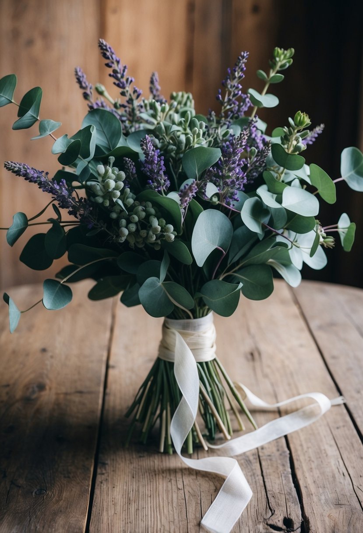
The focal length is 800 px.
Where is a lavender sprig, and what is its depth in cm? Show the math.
Pixel: (54, 190)
Edge pixels: (5, 161), (92, 222)
Span in the image = √((92 - 5)² + (222 - 161)²) = 106 px
Physical span ≈ 10.4 cm
Distance from the camera = focal length · physical span / span in the image = 800 · 10.4 / 106 = 78.5 cm
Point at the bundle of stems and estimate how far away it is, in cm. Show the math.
Pixel: (169, 399)
Edge pixels: (128, 410), (244, 403)
Span in the image = √((244 - 128)² + (410 - 403)²) = 116 px
Physical span ≈ 13.5 cm
Distance from the camera = focal length · physical span / span in the image = 800 · 13.5 / 116 = 93.1 cm
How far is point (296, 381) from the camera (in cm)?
106.6
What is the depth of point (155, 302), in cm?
82.4
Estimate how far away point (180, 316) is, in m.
0.905
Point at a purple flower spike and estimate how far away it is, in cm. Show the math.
Pixel: (153, 165)
Edge pixels: (145, 136), (162, 190)
Span in the image = √((162 - 145)² + (190 - 136)²) = 57 px
Physical span ≈ 5.6 cm
Distance from the camera = focal length · physical span / span in the image = 800 · 5.6 / 57 = 78.6 cm
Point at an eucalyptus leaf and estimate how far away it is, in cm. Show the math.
Pixel: (210, 234)
Edge pixels: (196, 263), (221, 211)
Span in the image = √((221 - 196)² + (263 - 211)²) = 58 px
Physical span ≈ 5.8 cm
Distance from the camera = focal length · physical span / span in the image = 800 · 5.8 / 58 = 80.0 cm
